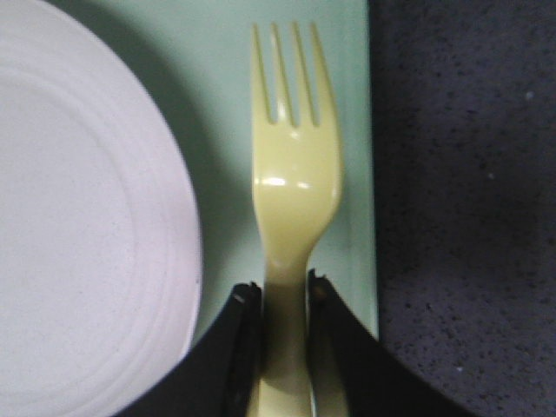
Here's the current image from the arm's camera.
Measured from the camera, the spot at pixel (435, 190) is 18.6 cm away.
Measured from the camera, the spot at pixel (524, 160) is 18.2 cm away.
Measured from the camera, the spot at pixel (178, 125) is 19.0 cm away.
